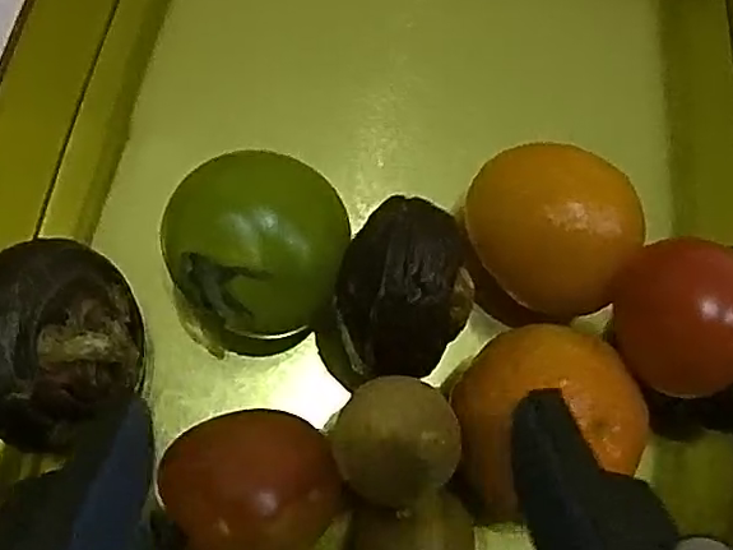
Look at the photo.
> Moving the top orange at 555,220 only sideways to close the gap with the green fruit at 258,231, does it go right or left?
left
> To wedge a folded napkin into the gap between the green fruit at 258,231 and the top orange at 555,220, which side of the top orange at 555,220 should it go against, from the camera's view: left or right?
left
